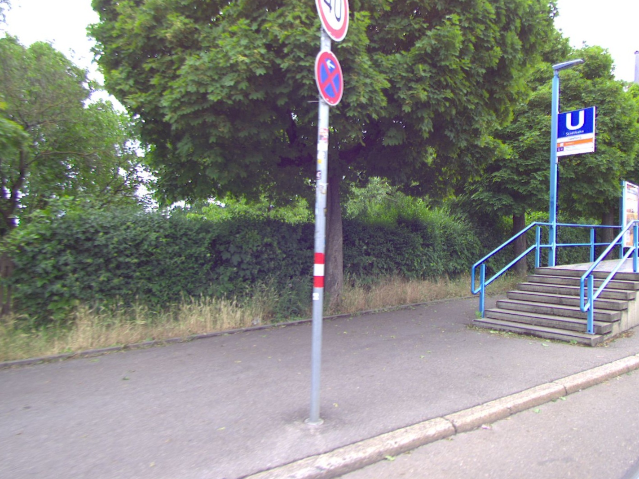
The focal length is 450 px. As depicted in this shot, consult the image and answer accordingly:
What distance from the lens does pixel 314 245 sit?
31.9 ft

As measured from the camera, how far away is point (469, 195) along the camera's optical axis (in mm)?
13235

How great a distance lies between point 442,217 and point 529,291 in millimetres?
4903

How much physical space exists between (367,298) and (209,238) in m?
3.57

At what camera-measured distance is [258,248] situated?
8366mm

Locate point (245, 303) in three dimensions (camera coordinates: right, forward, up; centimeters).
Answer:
(-123, 740, -102)

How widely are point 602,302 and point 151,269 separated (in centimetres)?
708

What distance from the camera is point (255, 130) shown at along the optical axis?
5845mm

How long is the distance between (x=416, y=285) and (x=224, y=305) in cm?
536

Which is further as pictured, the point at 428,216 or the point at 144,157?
the point at 428,216

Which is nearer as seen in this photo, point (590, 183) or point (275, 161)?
point (275, 161)

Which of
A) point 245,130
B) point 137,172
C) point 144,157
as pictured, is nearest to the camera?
point 245,130

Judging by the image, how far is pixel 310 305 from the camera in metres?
8.70

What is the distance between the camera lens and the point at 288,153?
7.91 m

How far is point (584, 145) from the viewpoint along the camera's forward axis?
11.4 meters

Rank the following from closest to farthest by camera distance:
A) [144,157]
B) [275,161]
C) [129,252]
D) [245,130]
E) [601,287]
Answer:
1. [245,130]
2. [129,252]
3. [601,287]
4. [144,157]
5. [275,161]

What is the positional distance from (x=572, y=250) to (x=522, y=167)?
295 inches

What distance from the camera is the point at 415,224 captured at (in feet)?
37.8

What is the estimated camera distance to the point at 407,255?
11441mm

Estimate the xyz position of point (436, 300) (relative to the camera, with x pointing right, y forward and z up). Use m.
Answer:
(2.67, 10.15, -1.32)

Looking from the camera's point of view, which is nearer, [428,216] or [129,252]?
[129,252]

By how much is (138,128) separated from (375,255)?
5.91m

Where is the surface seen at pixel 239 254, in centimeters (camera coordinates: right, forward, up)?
(-141, 790, -25)
